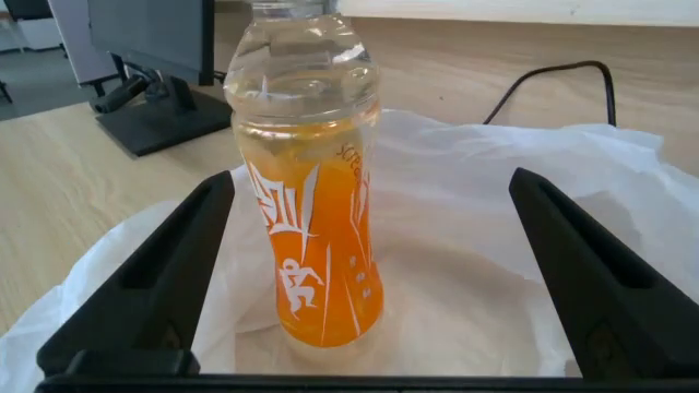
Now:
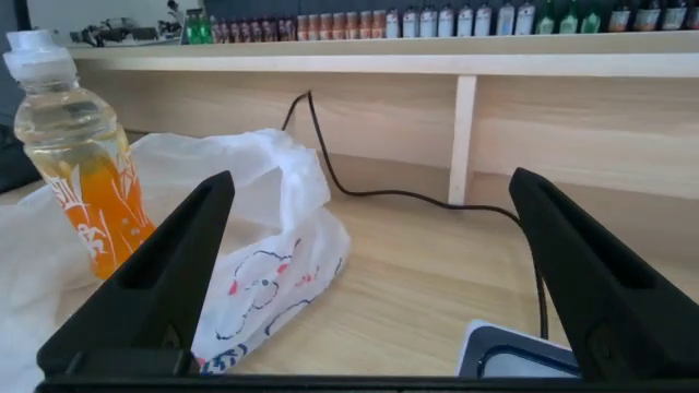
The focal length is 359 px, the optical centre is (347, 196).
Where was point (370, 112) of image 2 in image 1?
[663, 103]
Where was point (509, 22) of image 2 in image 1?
out of view
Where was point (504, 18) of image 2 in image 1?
out of view
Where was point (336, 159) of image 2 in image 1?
hidden
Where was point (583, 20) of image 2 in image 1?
out of view
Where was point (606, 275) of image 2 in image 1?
on the gripper
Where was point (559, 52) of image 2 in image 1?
out of view
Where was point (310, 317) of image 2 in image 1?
out of view
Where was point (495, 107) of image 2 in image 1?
out of view
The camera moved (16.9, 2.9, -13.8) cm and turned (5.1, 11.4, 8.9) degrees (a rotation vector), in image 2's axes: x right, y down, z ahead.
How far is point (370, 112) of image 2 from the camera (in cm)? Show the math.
Same point in image 1: (663, 103)
Lens distortion: small
With the camera's turn undone = (663, 103) rotated by (-5.1, -11.4, -8.9) degrees = (537, 111)
Shift in x = 537 - 370 = 167 px
Pixels from centre = 537 - 347 = 190 px
Depth = (focal length * move right - pixels from centre * move ahead) / shift = (359 * 16.9 - 190 * (-13.8)) / 167 = (6067.1 - (-2622)) / 167 = 8689.1 / 167 = 52.0 cm
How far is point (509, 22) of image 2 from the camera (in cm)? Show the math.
Same point in image 1: out of view, so can't triangulate
Depth ≈ 163.8 cm
